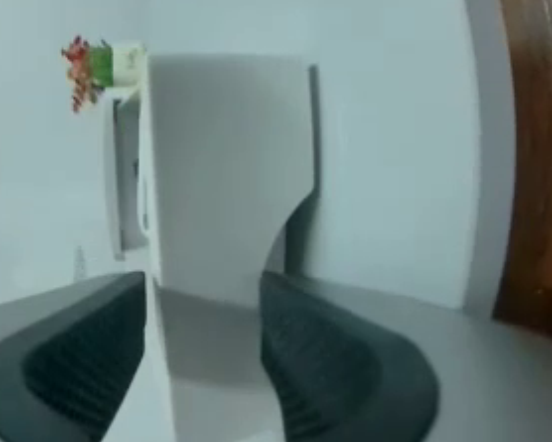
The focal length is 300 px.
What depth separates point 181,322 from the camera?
0.113m

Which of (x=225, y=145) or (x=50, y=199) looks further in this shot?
(x=50, y=199)

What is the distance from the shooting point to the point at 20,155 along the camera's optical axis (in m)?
0.890

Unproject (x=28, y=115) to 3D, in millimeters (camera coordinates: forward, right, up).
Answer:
(857, -961, 364)

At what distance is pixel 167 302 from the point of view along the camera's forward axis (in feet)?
0.361

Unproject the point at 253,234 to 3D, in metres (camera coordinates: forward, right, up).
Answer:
(0.113, -0.008, -0.005)

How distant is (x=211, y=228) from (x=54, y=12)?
1.333m

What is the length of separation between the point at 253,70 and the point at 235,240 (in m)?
0.063

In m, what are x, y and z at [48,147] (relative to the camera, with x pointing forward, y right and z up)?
(0.938, -0.895, 0.248)

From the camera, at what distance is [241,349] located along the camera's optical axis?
12.3 centimetres

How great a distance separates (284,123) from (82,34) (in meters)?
1.267

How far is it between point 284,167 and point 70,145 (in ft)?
3.994

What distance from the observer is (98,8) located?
2.780ft

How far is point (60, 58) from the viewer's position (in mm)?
845

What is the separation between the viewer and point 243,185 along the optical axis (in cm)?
10.7

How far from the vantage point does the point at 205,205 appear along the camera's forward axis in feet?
0.344

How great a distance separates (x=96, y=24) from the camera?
0.867 m

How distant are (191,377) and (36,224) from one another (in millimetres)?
1051

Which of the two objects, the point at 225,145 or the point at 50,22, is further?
the point at 50,22

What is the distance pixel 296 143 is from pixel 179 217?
0.168 ft

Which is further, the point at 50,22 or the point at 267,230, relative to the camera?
the point at 50,22
